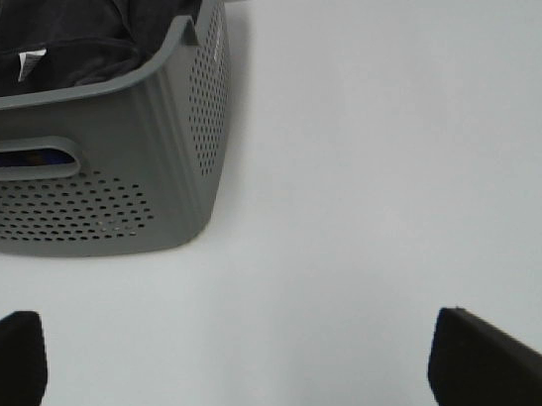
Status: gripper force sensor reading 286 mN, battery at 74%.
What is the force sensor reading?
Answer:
The force sensor reads 286 mN.
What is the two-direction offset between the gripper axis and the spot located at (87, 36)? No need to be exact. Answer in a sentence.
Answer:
To line the gripper up with the spot located at (87, 36), it should move 14 cm to the left and 7 cm up.
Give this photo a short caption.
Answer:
Laundry basket on a white surface
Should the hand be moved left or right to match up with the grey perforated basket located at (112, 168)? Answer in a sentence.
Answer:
Relative to my fingers, the grey perforated basket located at (112, 168) is on my left.
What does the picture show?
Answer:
A plastic basket holding dark fabric sits on a plain white surface, with two black gripper tips at the bottom edges of the view.
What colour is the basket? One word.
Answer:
Grey
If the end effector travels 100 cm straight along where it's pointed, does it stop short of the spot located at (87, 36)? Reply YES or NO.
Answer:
NO
